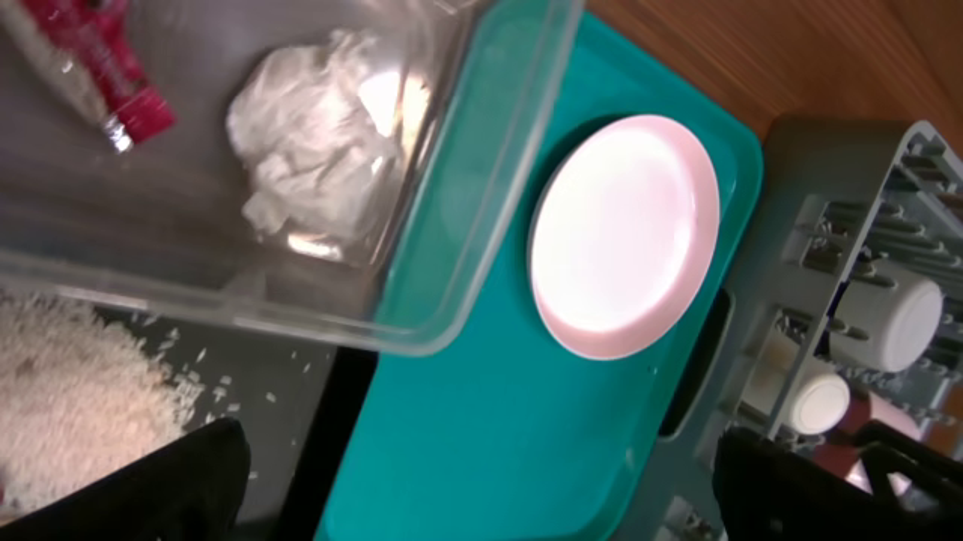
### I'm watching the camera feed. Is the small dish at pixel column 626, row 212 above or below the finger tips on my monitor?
In the image, the small dish at pixel column 626, row 212 is above the finger tips.

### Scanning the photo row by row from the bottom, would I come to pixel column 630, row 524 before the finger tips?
Yes.

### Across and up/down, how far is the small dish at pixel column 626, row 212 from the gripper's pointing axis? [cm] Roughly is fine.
To line the gripper up with the small dish at pixel column 626, row 212 in its own frame, it should move 11 centimeters to the right and 5 centimeters down.

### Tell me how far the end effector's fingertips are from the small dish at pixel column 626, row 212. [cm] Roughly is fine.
About 32 centimeters from the small dish at pixel column 626, row 212.

